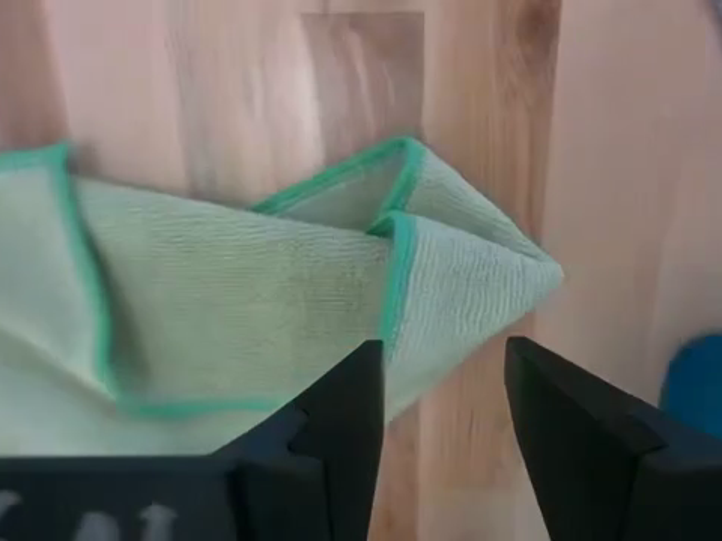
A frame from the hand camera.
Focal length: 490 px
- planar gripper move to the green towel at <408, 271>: Left 0.3 inches, then up 0.2 inches
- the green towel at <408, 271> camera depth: 5.8 inches
